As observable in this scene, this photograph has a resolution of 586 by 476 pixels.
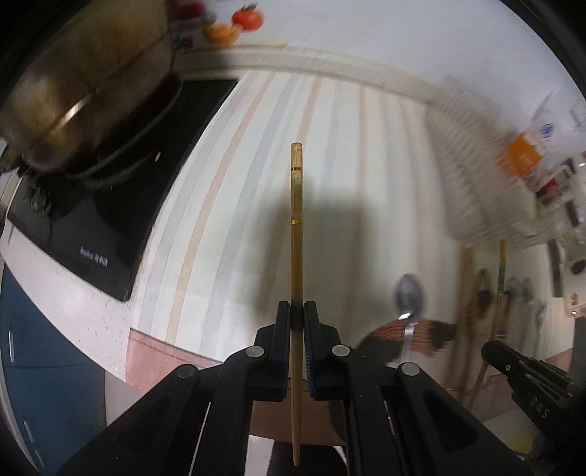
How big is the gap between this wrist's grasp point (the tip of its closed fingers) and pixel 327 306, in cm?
8.2

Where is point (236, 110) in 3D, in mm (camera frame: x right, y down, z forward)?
(-88, -211, 285)

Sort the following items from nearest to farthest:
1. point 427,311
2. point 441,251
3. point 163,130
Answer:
point 427,311
point 441,251
point 163,130

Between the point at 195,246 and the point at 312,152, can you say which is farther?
the point at 312,152

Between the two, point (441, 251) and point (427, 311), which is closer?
point (427, 311)

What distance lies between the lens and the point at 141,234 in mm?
213

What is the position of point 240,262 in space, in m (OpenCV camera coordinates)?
(-0.053, 0.012, 0.213)

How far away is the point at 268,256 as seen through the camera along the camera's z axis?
0.22 m

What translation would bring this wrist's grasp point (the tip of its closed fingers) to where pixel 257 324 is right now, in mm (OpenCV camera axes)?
(-34, 33, 65)

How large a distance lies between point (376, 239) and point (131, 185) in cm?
31.1

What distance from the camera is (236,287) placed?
0.673ft

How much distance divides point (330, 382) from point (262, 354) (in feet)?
0.09

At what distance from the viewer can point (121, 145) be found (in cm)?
19.5

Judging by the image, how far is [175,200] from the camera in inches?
9.09

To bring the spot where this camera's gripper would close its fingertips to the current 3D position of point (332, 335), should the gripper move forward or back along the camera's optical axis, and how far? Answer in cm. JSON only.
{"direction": "back", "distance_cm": 3.6}

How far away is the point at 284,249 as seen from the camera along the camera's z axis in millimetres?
220

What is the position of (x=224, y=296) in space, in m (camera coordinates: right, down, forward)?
(-0.066, 0.043, 0.202)

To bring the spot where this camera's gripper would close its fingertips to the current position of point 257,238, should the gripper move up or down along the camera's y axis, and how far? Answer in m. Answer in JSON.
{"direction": "up", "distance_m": 0.047}

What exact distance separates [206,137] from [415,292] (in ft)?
1.06

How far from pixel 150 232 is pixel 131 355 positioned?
0.14 m

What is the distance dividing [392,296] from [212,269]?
0.594 ft

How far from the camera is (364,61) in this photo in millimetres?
292

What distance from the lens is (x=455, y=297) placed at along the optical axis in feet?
0.70

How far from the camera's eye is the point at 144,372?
0.551 ft

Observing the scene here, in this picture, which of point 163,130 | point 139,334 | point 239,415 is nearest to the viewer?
point 239,415

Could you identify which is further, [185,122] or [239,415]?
[185,122]

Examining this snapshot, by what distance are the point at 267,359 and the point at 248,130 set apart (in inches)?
11.29
